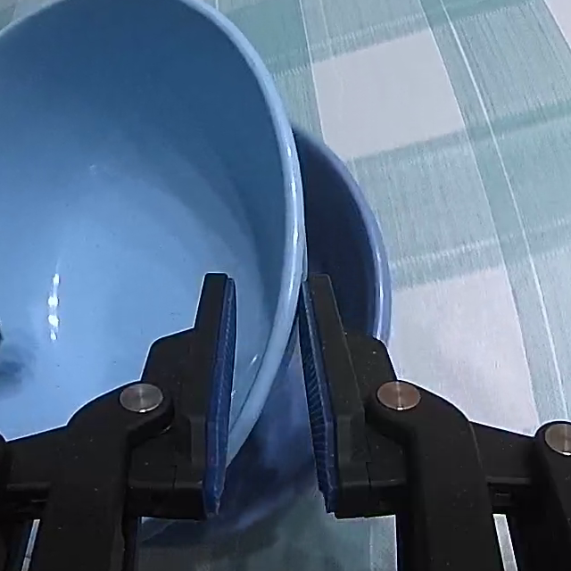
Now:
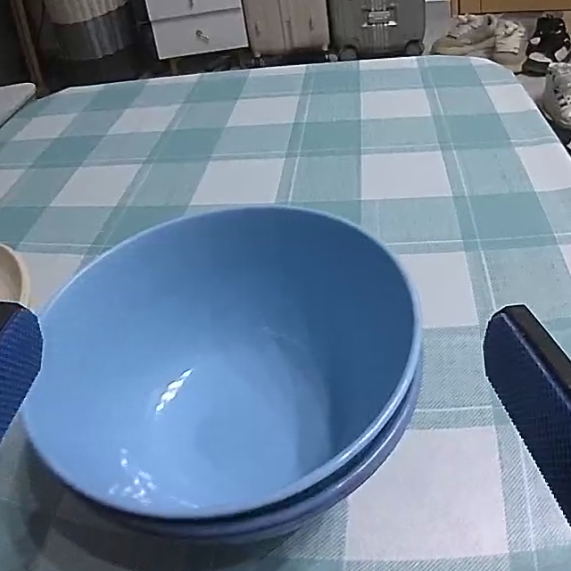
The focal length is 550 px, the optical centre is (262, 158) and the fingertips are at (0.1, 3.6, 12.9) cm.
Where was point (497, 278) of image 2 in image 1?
[476, 58]
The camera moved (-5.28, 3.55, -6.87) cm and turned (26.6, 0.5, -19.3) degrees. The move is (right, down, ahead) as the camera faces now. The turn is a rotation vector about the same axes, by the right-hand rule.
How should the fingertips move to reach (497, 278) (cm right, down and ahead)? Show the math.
Same point in image 1: (476, 58)
Lens distortion: too large to triangulate
Depth by eye ≈ 34.3 cm
Right of the camera ≈ 16.0 cm
Down from the camera ≈ 8.2 cm
Offset = (right, down, depth) - fingertips = (16.0, 8.2, 34.3) - (0.1, 3.6, 12.9) = (15.9, 4.6, 21.4) cm
Would closing now pinch that exact spot? no
